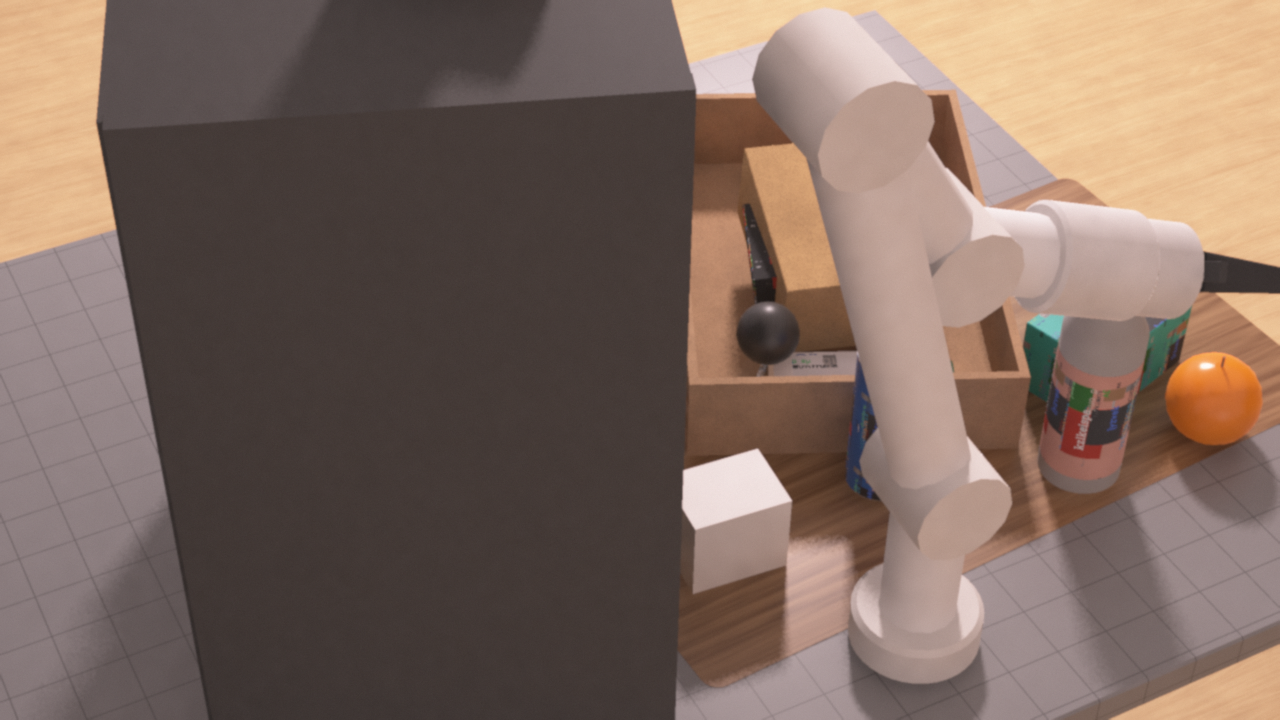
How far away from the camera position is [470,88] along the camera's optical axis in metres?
1.120

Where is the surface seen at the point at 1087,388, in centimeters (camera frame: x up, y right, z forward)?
(-2.1, 32.9, 162.0)

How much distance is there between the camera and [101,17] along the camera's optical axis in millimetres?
3345

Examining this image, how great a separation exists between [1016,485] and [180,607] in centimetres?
63.6

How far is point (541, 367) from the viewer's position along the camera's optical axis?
4.049 ft

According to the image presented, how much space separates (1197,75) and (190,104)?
241.5cm

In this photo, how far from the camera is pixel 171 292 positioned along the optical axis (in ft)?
3.817

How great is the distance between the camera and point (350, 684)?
4.566 feet

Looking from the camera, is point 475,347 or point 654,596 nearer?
point 475,347

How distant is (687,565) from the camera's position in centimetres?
160.3

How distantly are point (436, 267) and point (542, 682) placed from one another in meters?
0.354

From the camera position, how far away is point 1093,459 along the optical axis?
166.5 cm

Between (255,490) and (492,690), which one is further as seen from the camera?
(492,690)

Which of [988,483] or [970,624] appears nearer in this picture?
[988,483]

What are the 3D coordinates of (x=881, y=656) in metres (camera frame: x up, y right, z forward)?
(-0.207, 0.169, 1.537)

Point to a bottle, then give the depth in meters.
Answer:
(1091, 401), 1.626 meters

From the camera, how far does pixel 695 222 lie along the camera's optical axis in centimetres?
192.9

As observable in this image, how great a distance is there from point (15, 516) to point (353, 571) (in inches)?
17.71
